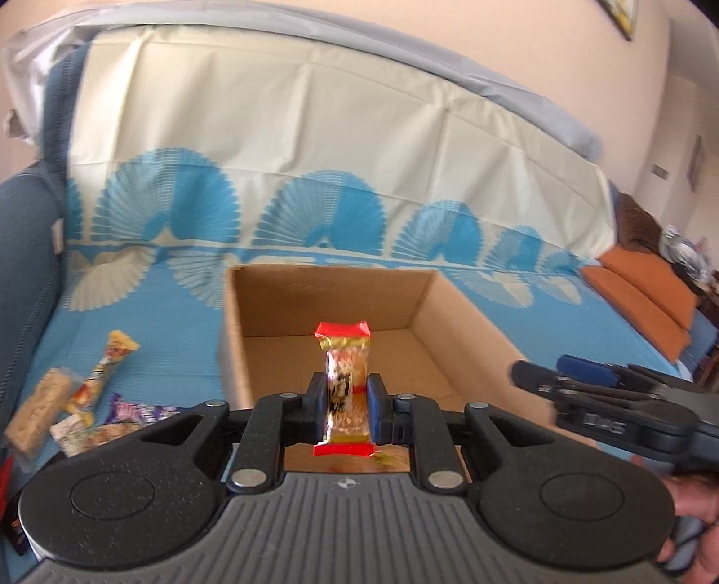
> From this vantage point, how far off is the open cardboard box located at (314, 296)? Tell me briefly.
Depth: 38.7 cm.
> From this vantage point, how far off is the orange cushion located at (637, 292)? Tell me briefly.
Looks like 89.7 cm.
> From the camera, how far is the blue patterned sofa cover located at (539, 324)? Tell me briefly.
Around 68.6 cm.
